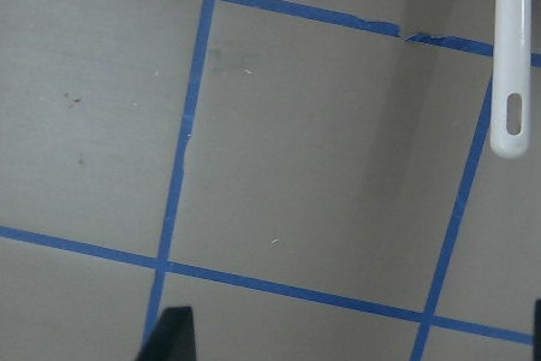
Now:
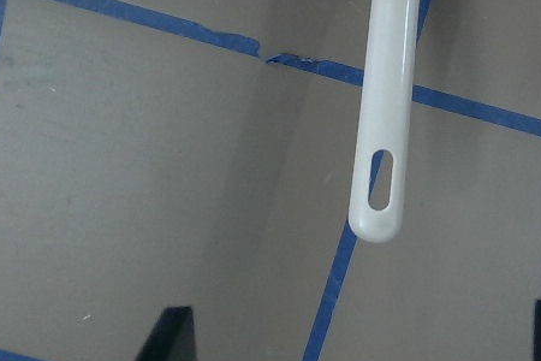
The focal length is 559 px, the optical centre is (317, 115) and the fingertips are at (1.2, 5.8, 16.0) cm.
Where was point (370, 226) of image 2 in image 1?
[509, 146]
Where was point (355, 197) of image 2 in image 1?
[496, 127]
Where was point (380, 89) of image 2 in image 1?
[509, 51]
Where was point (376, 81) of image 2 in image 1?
[506, 45]
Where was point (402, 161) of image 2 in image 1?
[528, 100]
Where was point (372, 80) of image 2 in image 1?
[502, 45]
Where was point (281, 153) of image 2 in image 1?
[418, 107]
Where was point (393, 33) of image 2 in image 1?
[515, 12]
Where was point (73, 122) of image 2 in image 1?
[263, 95]
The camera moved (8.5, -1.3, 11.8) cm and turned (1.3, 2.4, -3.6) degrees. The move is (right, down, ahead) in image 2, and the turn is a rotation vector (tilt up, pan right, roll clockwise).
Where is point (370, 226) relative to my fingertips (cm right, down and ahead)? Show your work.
Match in image 1: (509, 146)
Lens distortion: small
With the camera's turn undone = (509, 146) rotated by (-1.3, -2.4, 3.6) degrees = (481, 169)
Shift in x = 481 − 370 = 111 px
Pixels from centre = 481 − 317 = 164 px
Depth = (focal length × move right − pixels from centre × move ahead) / shift = (559 × 8.5 − 164 × 11.8) / 111 = (4751.5 − 1935.2) / 111 = 2816.3 / 111 = 25.4 cm
Right of the camera = (x − centre x) × depth / focal length = (370 − 317) × 25.4 / 559 = 2.4 cm
Down from the camera = (y − centre y) × depth / focal length = (226 − 115) × 25.4 / 559 = 5.0 cm
From the fingertips = (right, down, depth) − fingertips = (2.4, 5.0, 25.4) − (1.2, 5.8, 16.0) = (1.2, -0.8, 9.4) cm
If I closed now, would that point be between the fingertips? no
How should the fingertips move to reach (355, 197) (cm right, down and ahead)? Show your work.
Match in image 1: (496, 127)
Lens distortion: small
With the camera's turn undone = (496, 127) rotated by (-1.3, -2.4, 3.6) degrees = (469, 150)
Shift in x = 469 − 355 = 114 px
Pixels from centre = 469 − 317 = 152 px
Depth = (focal length × move right − pixels from centre × move ahead) / shift = (559 × 8.5 − 152 × 11.8) / 114 = (4751.5 − 1793.6) / 114 = 2957.9 / 114 = 25.9 cm
Right of the camera = (x − centre x) × depth / focal length = (355 − 317) × 25.9 / 559 = 1.8 cm
Down from the camera = (y − centre y) × depth / focal length = (197 − 115) × 25.9 / 559 = 3.8 cm
From the fingertips = (right, down, depth) − fingertips = (1.8, 3.8, 25.9) − (1.2, 5.8, 16.0) = (0.6, -2.0, 9.9) cm
If I closed now, would that point be between the fingertips? no
